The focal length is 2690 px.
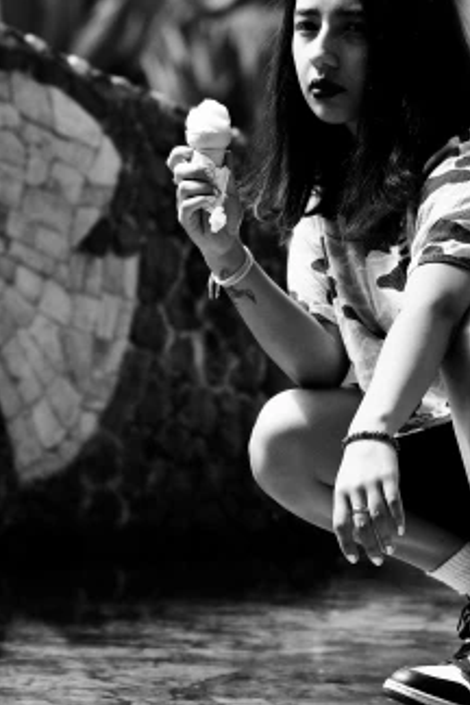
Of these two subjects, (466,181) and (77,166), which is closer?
(466,181)

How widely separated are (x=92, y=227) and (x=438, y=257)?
2.36 meters

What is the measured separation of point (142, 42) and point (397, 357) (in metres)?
11.4

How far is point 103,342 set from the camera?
17.1 ft

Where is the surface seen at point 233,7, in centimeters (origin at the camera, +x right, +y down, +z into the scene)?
(-2, -461, 3584)

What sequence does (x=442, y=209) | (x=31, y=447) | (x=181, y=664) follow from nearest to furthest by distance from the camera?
(x=442, y=209)
(x=181, y=664)
(x=31, y=447)

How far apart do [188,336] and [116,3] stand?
8.44m

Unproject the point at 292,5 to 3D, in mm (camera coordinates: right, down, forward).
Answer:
(71, -429, 3310)

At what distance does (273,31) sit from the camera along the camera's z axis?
134 inches

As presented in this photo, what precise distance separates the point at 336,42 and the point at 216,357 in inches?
89.5

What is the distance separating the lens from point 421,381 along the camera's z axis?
285 centimetres

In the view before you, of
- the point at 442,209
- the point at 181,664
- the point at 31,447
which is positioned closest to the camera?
the point at 442,209

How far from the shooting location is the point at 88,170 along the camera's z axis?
17.1ft

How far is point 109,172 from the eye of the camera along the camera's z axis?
524 cm

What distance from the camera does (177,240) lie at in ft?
17.6

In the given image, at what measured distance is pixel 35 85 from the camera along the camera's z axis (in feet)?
16.8

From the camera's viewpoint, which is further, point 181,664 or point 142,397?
point 142,397

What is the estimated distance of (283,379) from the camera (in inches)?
219

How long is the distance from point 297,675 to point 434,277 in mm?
1210

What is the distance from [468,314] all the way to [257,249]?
264 cm

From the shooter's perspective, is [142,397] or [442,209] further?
[142,397]

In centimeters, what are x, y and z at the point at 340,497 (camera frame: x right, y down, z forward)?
(11, 15, 279)

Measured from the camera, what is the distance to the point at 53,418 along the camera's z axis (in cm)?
509
